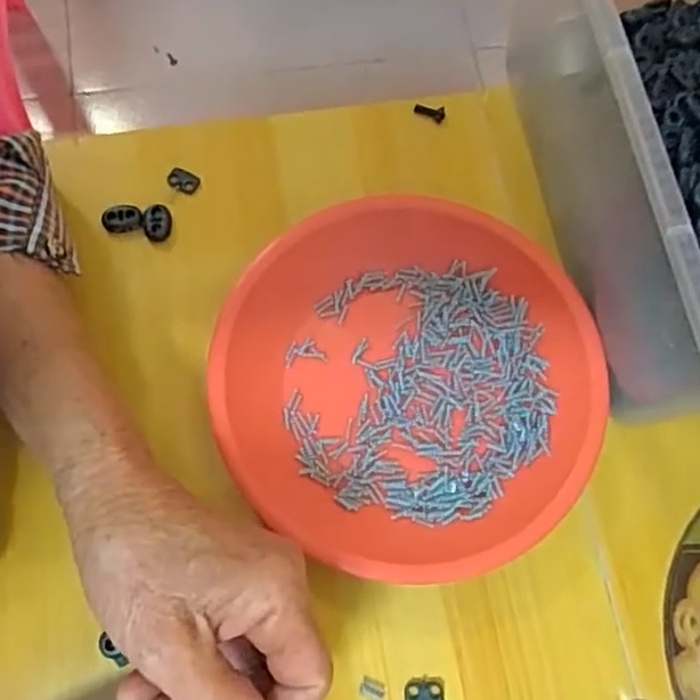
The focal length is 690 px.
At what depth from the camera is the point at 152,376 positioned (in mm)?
374

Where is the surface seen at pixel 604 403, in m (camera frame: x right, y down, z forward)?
(0.131, 0.027, 0.352)

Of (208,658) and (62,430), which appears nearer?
(208,658)

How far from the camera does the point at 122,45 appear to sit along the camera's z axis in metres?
0.991

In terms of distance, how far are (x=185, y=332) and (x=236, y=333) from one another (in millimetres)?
51

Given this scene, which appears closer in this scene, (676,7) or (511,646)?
(511,646)

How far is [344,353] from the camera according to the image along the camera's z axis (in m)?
0.368

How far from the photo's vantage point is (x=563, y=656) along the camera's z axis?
1.080ft

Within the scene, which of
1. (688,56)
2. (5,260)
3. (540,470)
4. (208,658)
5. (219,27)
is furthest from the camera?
(219,27)

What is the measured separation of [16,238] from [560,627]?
0.314 m

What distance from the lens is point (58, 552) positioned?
337 millimetres

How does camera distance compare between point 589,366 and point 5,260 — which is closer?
point 5,260

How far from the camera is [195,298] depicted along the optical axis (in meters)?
0.378

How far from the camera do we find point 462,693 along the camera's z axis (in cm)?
32.3

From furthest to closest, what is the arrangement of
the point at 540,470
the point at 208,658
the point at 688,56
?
1. the point at 688,56
2. the point at 540,470
3. the point at 208,658

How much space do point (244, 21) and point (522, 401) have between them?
0.873 meters

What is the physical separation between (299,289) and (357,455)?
9.2cm

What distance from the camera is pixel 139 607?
9.51 inches

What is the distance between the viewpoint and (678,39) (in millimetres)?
403

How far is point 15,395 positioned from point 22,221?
82 millimetres

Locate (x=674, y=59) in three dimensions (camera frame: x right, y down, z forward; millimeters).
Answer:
(186, -167, 394)

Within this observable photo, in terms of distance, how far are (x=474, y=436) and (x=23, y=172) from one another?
257 millimetres

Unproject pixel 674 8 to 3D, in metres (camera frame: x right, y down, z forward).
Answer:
(0.197, -0.207, 0.417)
